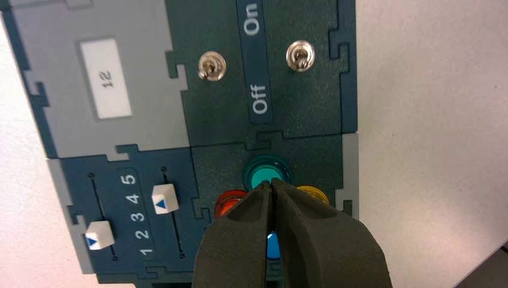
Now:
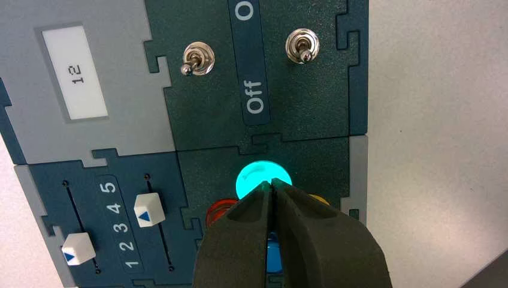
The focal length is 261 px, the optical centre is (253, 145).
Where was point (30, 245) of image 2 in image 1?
[46, 242]
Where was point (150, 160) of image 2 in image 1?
[166, 155]
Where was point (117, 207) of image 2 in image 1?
[135, 197]
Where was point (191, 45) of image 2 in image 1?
[206, 55]
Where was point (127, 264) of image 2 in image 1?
[142, 251]
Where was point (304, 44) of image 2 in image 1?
[301, 54]
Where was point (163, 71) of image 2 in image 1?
[181, 77]
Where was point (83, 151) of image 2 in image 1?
[108, 146]
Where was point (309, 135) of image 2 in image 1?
[307, 133]
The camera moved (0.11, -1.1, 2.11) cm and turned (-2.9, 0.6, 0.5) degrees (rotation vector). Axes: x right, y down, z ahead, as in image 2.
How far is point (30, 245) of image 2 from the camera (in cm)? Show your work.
In image 1: (46, 242)
Lens distortion: small
Without the rotation = (46, 242) rotated by (2.9, -0.6, -0.5) degrees = (46, 230)
Disparity in x = 46 − 30 = 16 px
Pixels from centre = 46 − 253 = -207 px
Depth = (focal length × move right − pixels from centre × move ahead) ÷ disparity = (261 × 0.11 − (-207) × 2.11) ÷ 16 = (28.71 − (-436.77)) ÷ 16 = 465.48 ÷ 16 = 29.1 cm
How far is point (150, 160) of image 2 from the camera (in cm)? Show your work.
In image 1: (166, 155)
Lens distortion: small
Without the rotation = (166, 155) rotated by (2.9, -0.6, -0.5) degrees = (163, 143)
Disparity in y = 143 − 160 = -17 px
Pixels from centre = 143 − 145 = -2 px
Depth = (focal length × move down − pixels from centre × move ahead) ÷ disparity = (261 × (-1.1) − (-2) × 2.11) ÷ (-17) = (-287.1 − (-4.22)) ÷ (-17) = -282.88 ÷ (-17) = 16.6 cm
